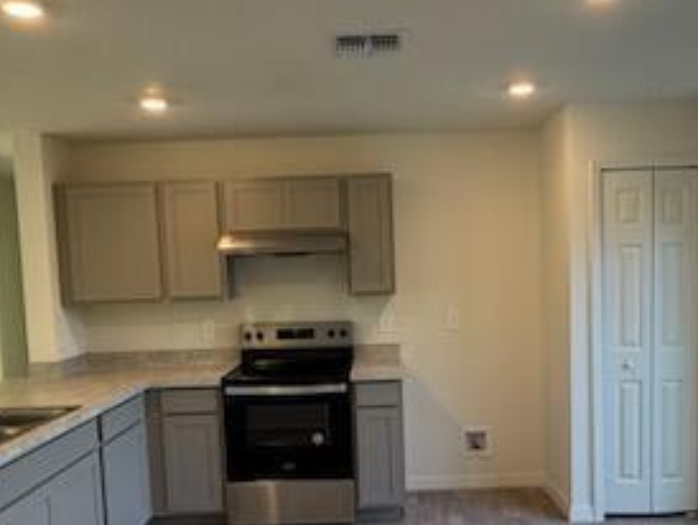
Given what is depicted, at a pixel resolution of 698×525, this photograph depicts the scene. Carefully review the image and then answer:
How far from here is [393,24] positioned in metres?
2.53

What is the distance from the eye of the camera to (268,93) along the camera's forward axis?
346 cm

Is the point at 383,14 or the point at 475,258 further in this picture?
the point at 475,258

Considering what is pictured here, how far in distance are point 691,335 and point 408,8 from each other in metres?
2.60

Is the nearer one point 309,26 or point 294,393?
point 309,26

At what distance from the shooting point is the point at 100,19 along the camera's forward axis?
244 centimetres

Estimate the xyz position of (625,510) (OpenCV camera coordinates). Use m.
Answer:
(1.65, 1.48, 3.78)

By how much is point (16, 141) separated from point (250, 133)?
1.42 meters

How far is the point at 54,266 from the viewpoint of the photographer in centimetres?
436

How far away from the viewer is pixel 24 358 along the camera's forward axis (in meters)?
6.66

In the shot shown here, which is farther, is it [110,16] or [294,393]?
[294,393]

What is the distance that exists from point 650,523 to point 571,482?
500 millimetres

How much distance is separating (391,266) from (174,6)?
2303 millimetres

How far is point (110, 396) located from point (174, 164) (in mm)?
1719

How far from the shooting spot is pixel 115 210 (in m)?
4.38

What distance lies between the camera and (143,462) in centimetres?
390

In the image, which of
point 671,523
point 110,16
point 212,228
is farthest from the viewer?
point 212,228

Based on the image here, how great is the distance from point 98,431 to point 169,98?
1.71m

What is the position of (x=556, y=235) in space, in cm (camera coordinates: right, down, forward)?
(127, -14, 407)

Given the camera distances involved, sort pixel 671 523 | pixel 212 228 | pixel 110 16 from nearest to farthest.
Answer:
pixel 110 16
pixel 671 523
pixel 212 228

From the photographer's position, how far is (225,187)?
4.35 metres

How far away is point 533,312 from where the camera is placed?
4505 millimetres

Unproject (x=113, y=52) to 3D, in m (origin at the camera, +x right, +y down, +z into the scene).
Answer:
(-0.93, -0.81, 2.80)
